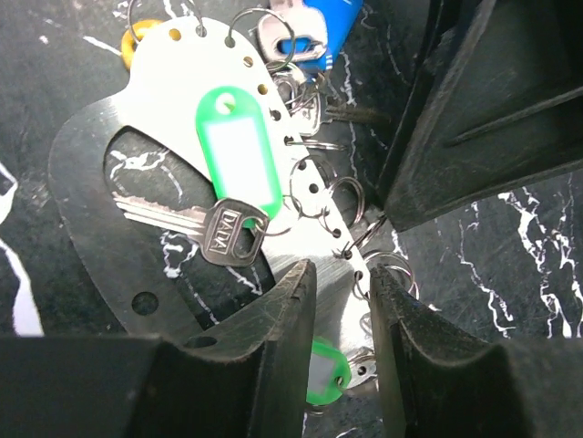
Scanning the image like a line of English text, which would you come to first, the plain silver key at [210, 225] or the green tag at [329, 364]? the plain silver key
After turning the image 90 degrees clockwise, is the plain silver key at [210, 225] below or above the green tag at [329, 364]? above
